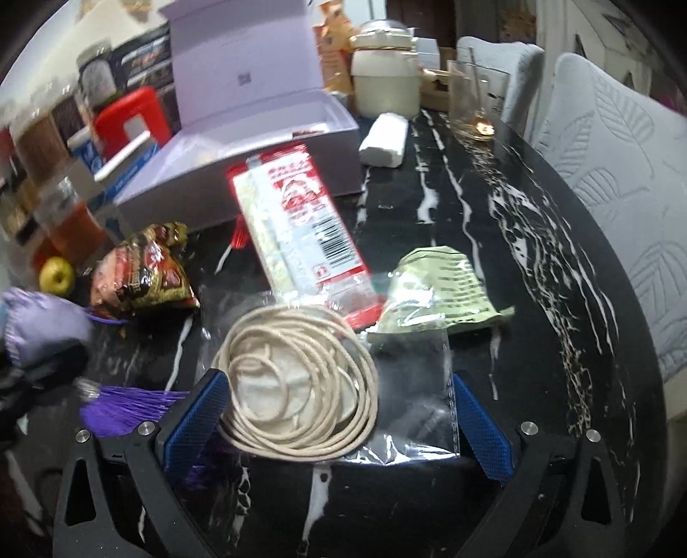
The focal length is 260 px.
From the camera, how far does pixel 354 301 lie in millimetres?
136

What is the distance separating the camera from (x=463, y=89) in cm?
23.3

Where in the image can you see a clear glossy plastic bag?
(412, 399)

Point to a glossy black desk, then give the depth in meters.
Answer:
(515, 241), 0.164 meters

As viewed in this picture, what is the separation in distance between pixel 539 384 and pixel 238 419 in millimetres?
153

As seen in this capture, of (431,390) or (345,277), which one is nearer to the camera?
(431,390)

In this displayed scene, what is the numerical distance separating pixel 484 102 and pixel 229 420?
1.312 feet

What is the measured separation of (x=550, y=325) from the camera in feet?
0.40

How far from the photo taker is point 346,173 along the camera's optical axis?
196mm

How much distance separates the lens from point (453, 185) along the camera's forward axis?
211 millimetres

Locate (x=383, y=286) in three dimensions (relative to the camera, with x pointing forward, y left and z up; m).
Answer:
(0.149, -0.026, 0.004)

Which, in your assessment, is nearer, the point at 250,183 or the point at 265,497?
the point at 265,497

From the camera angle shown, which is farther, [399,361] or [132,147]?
[132,147]

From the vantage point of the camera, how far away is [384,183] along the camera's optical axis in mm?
219

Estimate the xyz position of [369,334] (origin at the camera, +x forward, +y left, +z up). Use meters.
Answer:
(0.131, -0.016, -0.021)

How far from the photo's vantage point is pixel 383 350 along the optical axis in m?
0.13

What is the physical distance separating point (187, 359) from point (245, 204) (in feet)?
0.33

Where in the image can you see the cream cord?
(301, 386)

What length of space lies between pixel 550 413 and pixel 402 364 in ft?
0.29

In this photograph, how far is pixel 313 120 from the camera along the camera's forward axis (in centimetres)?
33.3
